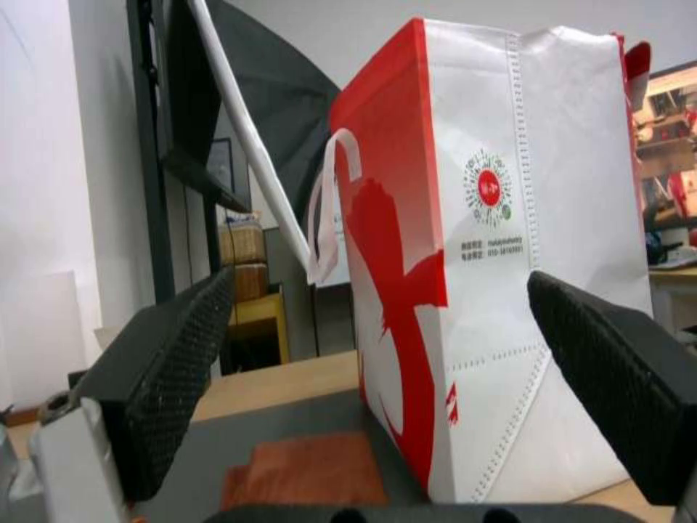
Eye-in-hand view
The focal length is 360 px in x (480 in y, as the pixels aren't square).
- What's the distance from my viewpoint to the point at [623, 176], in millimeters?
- 309 millimeters
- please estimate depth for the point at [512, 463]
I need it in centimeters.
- 28.4 centimeters
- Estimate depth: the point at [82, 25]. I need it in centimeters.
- 86.6 centimeters
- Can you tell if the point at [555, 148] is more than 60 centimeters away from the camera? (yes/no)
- no
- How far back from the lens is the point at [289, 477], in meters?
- 0.351 meters
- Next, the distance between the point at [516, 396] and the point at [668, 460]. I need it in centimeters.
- 22.4 centimeters
